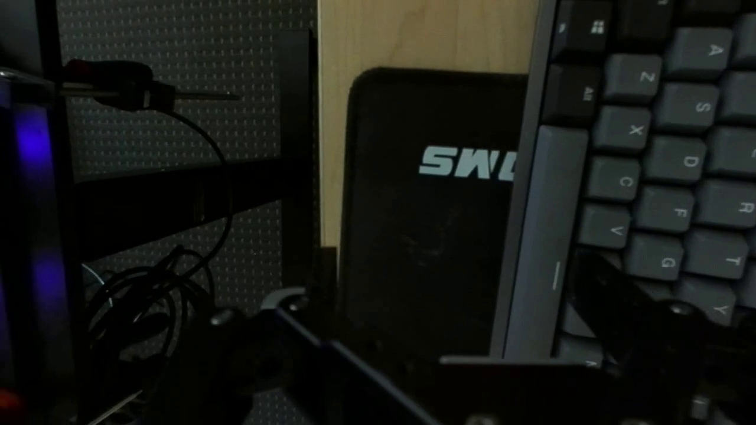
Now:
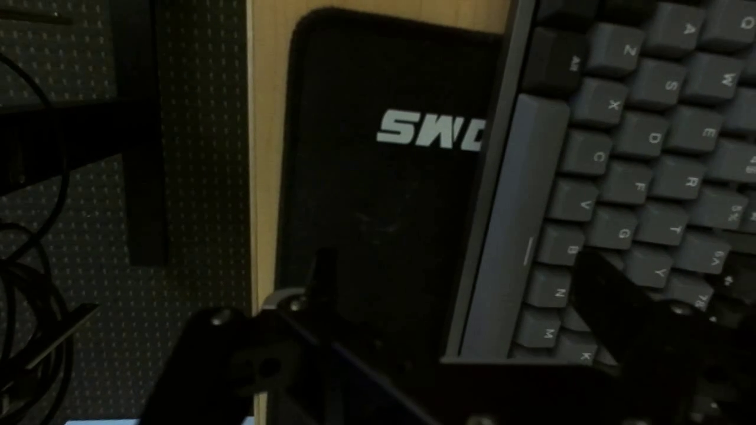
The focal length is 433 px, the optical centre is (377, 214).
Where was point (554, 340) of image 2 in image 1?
hidden
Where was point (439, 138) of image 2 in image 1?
[477, 170]
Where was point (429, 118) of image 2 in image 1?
[466, 152]
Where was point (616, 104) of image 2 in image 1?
[639, 129]
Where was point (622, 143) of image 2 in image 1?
[651, 167]
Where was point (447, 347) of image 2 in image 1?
hidden
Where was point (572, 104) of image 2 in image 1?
[592, 132]
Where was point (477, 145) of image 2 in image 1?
[512, 175]
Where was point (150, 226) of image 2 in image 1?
[299, 264]
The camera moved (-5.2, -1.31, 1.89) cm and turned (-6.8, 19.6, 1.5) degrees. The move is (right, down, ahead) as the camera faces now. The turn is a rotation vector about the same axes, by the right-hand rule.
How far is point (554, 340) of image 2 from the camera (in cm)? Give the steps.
In image 1: hidden, so can't triangulate
Depth ~ 18.9 cm
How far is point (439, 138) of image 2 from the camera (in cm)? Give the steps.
In image 1: (477, 170)
Lens distortion: small
Without the rotation = (477, 170) rotated by (6.8, -19.6, -1.5) degrees = (325, 117)
Parallax in x = 325 - 439 = -114 px
Pixels from centre = 325 - 377 = -52 px
Depth = (focal length * move right - pixels from centre * move ahead) / parallax = (433 * (-5.2) - (-52) * 1.89) / (-114) = (-2251.6 - (-98.28)) / (-114) = -2153.32 / (-114) = 18.9 cm
